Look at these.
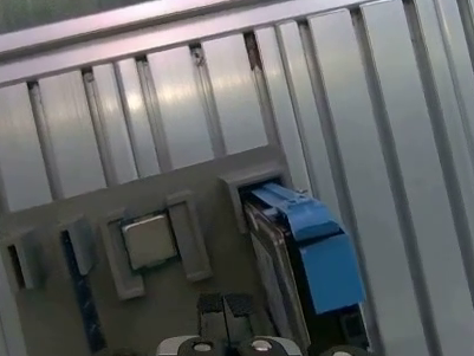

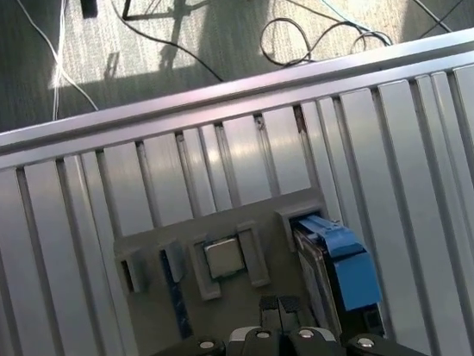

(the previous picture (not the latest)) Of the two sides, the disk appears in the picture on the right.
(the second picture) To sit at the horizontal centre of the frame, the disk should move left.
